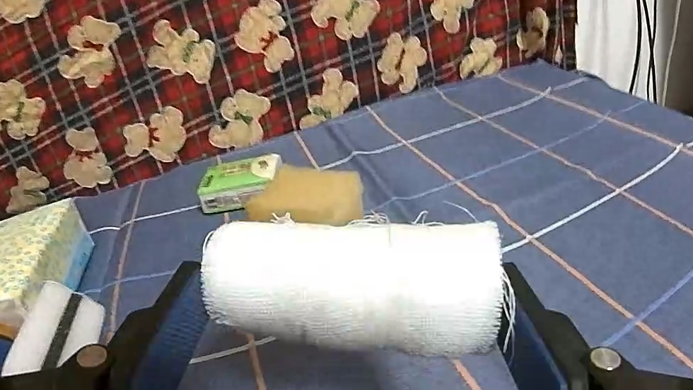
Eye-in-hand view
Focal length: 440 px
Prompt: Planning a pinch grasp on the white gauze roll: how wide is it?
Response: 3.3 cm.

